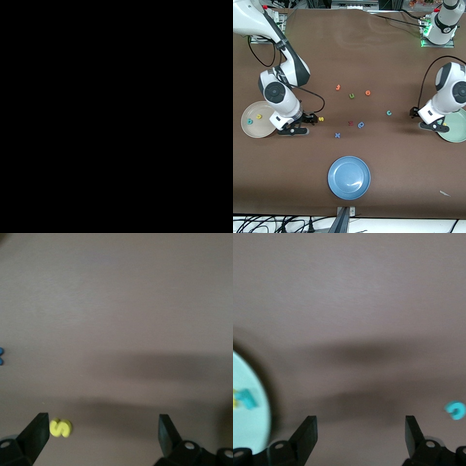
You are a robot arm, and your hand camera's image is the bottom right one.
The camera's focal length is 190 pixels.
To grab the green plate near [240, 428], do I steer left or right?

left

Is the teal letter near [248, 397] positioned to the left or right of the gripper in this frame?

left

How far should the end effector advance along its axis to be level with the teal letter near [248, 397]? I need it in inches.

2.0 inches

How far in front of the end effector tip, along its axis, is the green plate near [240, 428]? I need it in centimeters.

5.5 centimeters

